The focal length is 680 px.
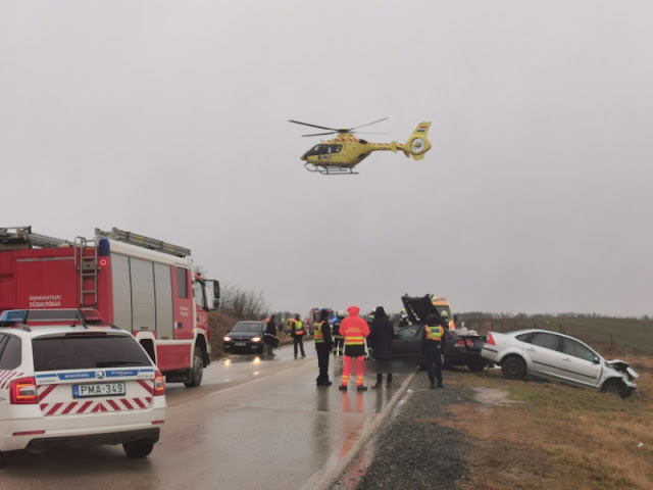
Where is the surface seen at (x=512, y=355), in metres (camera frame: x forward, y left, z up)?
(17.97, -4.92, -2.93)

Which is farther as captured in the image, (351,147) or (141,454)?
(351,147)

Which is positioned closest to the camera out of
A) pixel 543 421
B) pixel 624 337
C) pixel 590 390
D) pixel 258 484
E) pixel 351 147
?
pixel 258 484

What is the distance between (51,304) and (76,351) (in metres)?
5.43

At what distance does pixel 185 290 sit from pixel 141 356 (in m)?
8.51

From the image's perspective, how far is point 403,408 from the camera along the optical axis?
38.8 feet

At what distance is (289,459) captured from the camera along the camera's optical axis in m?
7.77

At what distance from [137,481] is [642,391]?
17433 millimetres

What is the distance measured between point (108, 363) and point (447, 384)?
10.5 meters

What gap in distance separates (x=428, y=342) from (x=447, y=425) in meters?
5.22

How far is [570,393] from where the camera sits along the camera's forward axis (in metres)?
15.9

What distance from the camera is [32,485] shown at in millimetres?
6531

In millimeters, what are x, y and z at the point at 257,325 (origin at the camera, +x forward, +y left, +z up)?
(32000, 3244, -3773)

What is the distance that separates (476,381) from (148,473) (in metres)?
11.5

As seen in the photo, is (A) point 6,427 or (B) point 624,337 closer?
(A) point 6,427

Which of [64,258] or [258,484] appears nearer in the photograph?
[258,484]

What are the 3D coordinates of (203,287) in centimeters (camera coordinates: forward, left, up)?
(1775, 321, -111)

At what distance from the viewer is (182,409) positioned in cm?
1198

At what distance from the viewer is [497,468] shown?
716 centimetres

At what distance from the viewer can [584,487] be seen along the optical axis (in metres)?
6.37

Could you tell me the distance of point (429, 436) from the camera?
29.3ft

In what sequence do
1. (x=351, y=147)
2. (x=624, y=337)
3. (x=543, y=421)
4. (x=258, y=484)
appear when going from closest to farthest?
(x=258, y=484) < (x=543, y=421) < (x=351, y=147) < (x=624, y=337)

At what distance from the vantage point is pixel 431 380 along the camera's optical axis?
1505cm
